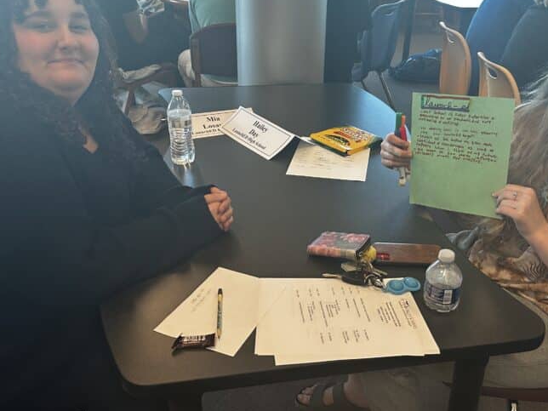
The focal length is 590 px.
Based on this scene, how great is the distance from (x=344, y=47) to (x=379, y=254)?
7.12ft

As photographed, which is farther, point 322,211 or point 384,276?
point 322,211

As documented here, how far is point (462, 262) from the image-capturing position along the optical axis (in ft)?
3.82

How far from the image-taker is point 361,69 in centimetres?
376

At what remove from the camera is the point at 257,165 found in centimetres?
160

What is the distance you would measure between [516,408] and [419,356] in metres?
0.53

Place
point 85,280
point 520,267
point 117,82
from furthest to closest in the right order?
point 117,82, point 520,267, point 85,280

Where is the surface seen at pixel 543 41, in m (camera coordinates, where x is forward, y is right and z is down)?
(2.55, 1.20, -0.73)

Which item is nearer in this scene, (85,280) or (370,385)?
(85,280)

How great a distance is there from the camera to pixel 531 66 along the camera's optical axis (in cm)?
263

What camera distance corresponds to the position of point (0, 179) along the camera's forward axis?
995 mm

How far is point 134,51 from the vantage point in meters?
3.46

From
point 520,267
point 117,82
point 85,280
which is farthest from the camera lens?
point 117,82

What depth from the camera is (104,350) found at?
1.21 metres

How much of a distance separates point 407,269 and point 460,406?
0.27m

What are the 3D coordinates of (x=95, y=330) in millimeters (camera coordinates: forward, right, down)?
(1193, -350, 245)

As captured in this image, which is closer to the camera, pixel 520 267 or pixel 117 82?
pixel 520 267

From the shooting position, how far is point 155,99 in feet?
13.6

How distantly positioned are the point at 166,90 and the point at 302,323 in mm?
1458

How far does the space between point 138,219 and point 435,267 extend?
23.2 inches

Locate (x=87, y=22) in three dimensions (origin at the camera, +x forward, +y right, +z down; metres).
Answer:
(1.29, -0.41, -0.40)

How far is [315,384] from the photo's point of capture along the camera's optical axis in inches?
72.5

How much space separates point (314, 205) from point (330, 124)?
564 mm
